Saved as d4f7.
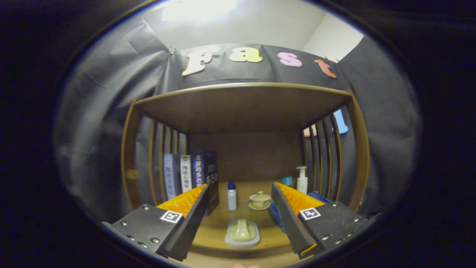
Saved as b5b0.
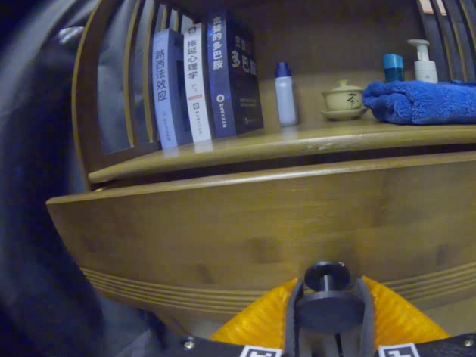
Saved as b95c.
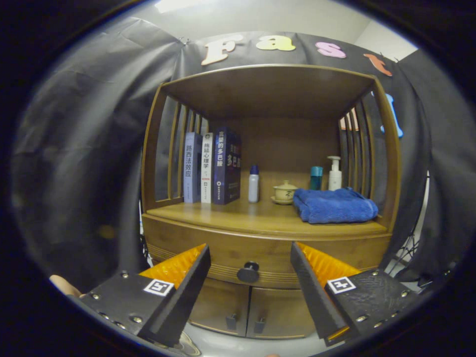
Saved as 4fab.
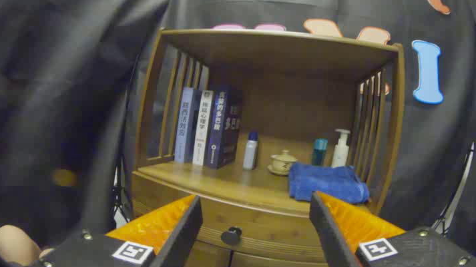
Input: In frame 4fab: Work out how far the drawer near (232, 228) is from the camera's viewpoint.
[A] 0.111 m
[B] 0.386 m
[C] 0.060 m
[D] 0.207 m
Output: B
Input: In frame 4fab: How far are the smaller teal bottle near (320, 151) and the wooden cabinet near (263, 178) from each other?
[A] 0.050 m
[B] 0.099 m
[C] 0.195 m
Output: C
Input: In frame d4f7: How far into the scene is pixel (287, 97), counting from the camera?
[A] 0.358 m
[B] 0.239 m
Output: B
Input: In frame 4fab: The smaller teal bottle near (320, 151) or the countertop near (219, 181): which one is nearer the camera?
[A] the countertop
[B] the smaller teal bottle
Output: A
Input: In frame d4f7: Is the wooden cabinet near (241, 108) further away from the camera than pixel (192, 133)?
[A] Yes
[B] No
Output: B
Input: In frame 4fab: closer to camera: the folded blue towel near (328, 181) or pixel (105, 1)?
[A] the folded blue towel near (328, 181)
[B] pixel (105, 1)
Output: A
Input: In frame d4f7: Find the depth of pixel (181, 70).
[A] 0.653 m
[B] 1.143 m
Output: A
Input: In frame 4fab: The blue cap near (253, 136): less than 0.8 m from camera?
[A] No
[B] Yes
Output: B
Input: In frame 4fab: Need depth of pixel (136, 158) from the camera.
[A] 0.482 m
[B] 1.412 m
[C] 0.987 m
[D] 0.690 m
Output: A
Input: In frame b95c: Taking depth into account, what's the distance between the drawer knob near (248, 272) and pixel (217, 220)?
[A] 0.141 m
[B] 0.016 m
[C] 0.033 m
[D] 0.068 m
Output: A
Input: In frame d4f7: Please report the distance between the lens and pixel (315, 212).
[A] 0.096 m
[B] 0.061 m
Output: B
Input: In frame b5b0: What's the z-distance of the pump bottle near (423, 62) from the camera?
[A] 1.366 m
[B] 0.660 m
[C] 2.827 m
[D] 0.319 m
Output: D
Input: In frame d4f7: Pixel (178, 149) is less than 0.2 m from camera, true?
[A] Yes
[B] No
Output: B
